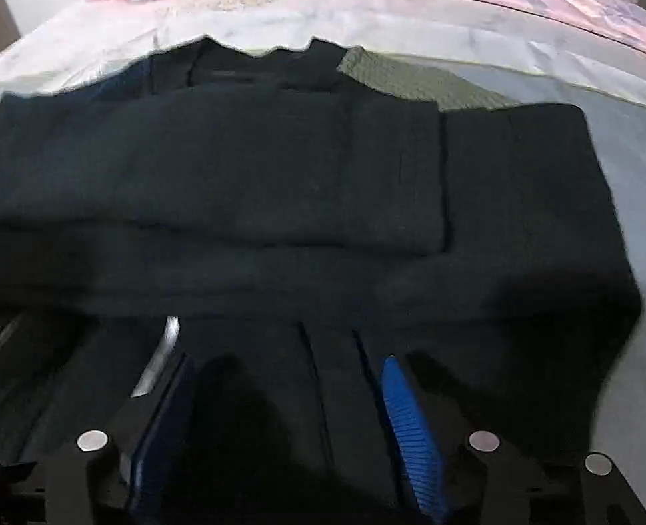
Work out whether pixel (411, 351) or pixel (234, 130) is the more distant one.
Pixel (234, 130) is further away.
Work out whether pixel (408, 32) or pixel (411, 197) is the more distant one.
Pixel (408, 32) is further away.
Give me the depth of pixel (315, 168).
About 177 mm.
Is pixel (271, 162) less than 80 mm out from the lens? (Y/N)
N.
